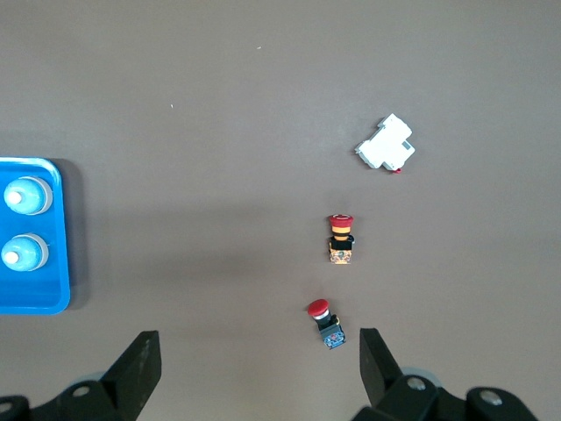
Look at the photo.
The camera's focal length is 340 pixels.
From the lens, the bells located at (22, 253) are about 543 mm away.
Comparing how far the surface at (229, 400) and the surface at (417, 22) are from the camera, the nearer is the surface at (417, 22).
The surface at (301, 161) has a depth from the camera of 555 mm.
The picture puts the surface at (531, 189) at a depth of 553 mm.
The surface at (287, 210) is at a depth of 566 mm.
